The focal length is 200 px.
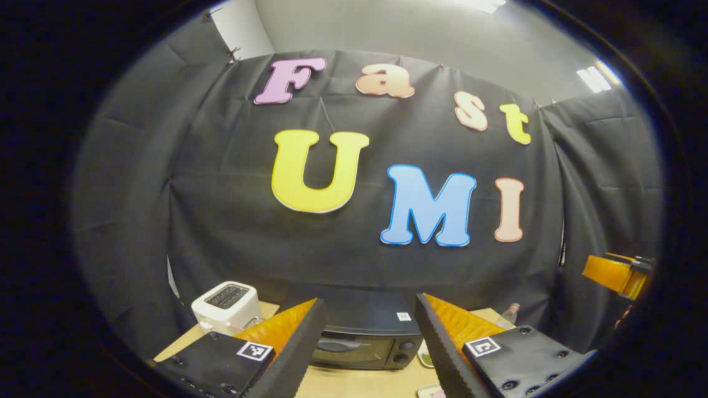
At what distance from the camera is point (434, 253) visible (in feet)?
2.112

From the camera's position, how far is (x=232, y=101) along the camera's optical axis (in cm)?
68.7

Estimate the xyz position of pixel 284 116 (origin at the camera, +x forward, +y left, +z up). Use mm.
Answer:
(690, 274, 368)

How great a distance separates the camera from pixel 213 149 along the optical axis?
25.98 inches

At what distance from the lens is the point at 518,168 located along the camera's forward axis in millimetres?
682

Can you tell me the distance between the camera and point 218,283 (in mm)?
659

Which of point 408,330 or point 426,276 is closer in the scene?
point 408,330

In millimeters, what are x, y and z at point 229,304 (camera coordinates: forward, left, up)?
(376, 335, -306)

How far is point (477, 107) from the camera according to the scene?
709mm

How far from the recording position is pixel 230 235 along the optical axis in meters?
0.648

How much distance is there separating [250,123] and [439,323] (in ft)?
2.879

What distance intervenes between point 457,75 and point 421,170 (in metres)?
0.668

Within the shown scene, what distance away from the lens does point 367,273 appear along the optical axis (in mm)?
643

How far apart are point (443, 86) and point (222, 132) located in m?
0.991

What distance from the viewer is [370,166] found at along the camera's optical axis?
68.1 cm

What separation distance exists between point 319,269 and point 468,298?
0.631 metres

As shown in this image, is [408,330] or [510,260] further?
[510,260]

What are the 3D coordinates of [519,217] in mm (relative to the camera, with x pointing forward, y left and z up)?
(649, -720, -80)

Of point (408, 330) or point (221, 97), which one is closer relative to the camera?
point (408, 330)

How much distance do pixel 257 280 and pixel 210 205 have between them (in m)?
0.386

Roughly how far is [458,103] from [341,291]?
3.144 feet
